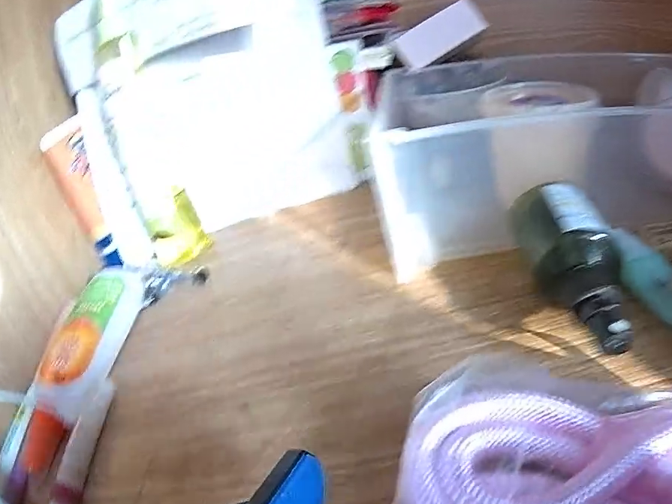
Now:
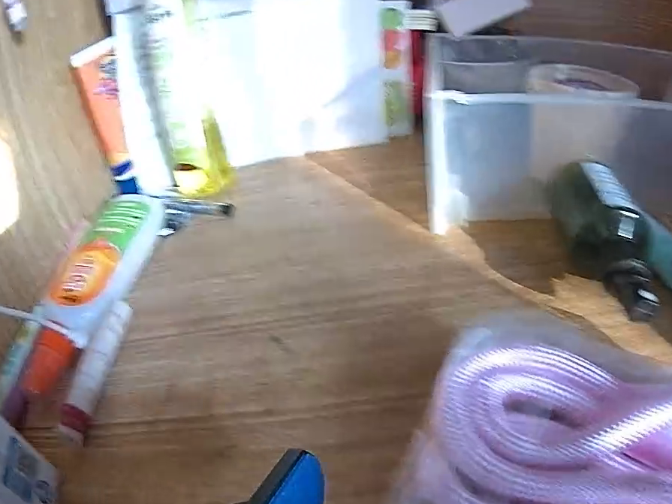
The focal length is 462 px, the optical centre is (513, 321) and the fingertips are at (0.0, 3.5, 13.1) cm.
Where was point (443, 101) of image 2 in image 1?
[386, 142]
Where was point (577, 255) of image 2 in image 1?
[545, 287]
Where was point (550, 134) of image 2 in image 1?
[510, 159]
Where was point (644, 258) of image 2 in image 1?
[618, 281]
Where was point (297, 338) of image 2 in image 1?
[270, 403]
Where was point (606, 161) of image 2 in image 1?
[572, 180]
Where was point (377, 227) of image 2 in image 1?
[343, 280]
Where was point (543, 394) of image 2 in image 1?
[519, 446]
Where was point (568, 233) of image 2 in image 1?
[532, 266]
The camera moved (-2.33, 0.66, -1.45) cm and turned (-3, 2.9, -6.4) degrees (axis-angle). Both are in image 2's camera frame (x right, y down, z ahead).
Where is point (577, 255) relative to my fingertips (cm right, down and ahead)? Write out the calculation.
In image 1: (545, 287)
Lens distortion: small
With the camera's turn undone = (545, 287) rotated by (3, -2.9, 6.4) degrees = (527, 265)
Shift in x = 527 - 577 = -50 px
Pixels from centre = 527 - 513 = 14 px
Depth = (focal length * move right - pixels from centre * move ahead) / shift = (462 * (-2.33) - 14 * (-1.45)) / (-50) = (-1076.46 - (-20.3)) / (-50) = -1056.16 / (-50) = 21.1 cm
Right of the camera = (x - centre x) * depth / focal length = (577 - 513) * 21.1 / 462 = 2.9 cm
Down from the camera = (y - centre y) * depth / focal length = (255 - 321) * 21.1 / 462 = -3.0 cm
Offset = (right, down, depth) - fingertips = (2.9, -3.0, 21.1) - (0.0, 3.5, 13.1) = (2.9, -6.5, 8.0) cm
Is that point where the fingertips would close? no
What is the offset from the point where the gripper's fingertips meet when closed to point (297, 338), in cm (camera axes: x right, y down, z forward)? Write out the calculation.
In image 1: (270, 403)
Lens distortion: too large to triangulate
Depth by eye: about 18.5 cm
Right of the camera: about -9.4 cm
Down from the camera: about 0.7 cm
Offset = (right, down, depth) - fingertips = (-9.4, 0.7, 18.5) - (0.0, 3.5, 13.1) = (-9.4, -2.8, 5.4) cm
Is that point where the fingertips would close? no
